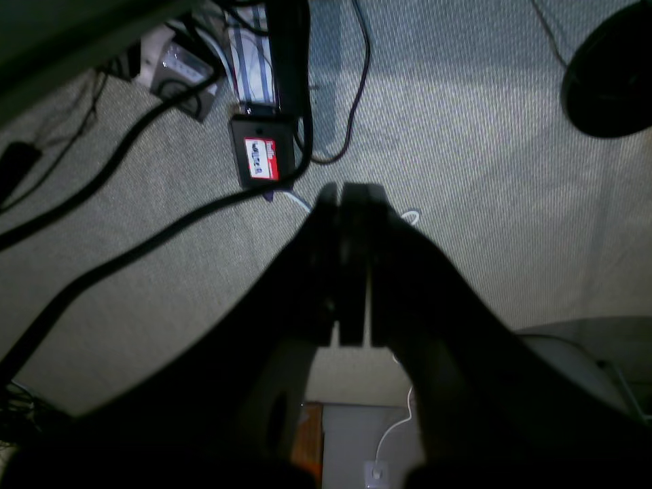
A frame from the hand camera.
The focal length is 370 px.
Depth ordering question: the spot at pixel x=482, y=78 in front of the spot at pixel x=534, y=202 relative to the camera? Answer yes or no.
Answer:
yes
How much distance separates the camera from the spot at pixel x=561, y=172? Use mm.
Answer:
approx. 524 mm
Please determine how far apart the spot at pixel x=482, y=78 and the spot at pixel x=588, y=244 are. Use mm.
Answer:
approx. 369 mm
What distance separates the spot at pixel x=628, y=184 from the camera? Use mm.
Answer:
approx. 529 mm
